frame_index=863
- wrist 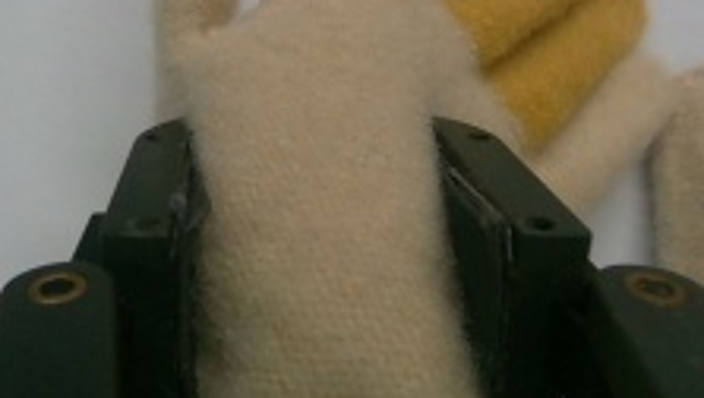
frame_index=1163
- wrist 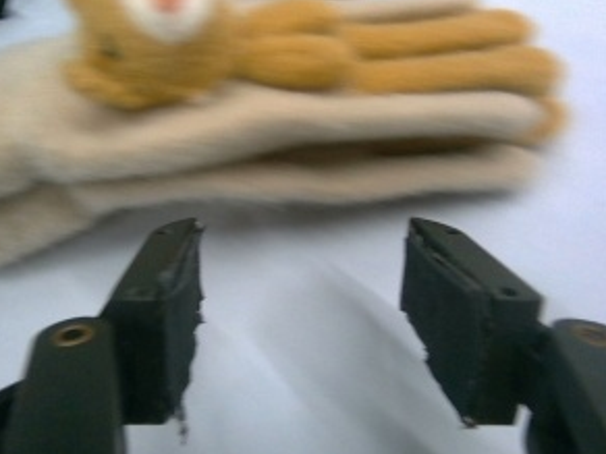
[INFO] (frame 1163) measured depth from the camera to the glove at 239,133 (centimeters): 11
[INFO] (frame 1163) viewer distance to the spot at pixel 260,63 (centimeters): 11
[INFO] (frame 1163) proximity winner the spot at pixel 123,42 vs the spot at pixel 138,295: spot at pixel 138,295
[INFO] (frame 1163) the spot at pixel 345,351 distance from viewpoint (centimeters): 12
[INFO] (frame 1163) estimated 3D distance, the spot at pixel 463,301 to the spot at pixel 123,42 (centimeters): 9
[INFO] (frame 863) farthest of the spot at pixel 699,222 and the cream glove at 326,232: spot at pixel 699,222
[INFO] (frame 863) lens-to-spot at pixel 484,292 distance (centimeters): 8
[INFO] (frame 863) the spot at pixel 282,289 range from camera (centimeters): 8
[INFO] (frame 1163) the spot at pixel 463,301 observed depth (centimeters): 7
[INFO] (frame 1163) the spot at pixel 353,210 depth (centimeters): 14
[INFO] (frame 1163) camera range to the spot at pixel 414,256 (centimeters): 9
